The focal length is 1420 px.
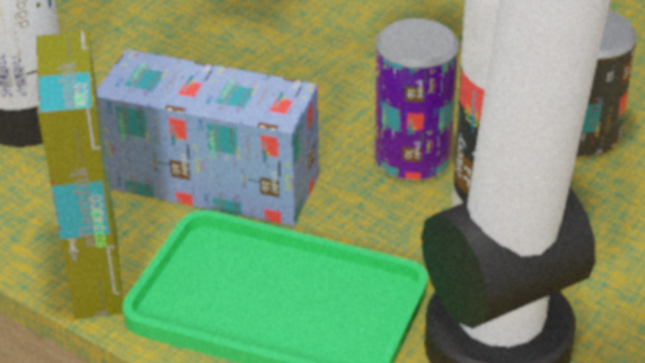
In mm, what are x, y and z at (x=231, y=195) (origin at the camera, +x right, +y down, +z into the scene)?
(-72, 11, 1139)

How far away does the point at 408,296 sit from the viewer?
3.520 feet

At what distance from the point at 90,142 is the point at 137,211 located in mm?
200

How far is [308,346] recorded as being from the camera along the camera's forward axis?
103.4 centimetres

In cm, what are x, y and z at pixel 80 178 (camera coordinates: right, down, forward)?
(-16.3, -0.2, 98.0)

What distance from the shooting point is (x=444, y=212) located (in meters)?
0.948

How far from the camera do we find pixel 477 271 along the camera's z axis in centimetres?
92.2

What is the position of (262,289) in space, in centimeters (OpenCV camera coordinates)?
(-4.5, 8.2, 108.0)

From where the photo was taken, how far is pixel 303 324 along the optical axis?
1051 mm

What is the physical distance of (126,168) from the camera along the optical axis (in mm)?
1156

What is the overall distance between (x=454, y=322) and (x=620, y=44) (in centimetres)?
29.2

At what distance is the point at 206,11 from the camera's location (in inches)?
54.34

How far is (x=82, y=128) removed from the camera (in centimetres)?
95.4

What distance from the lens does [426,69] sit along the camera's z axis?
1.106 meters
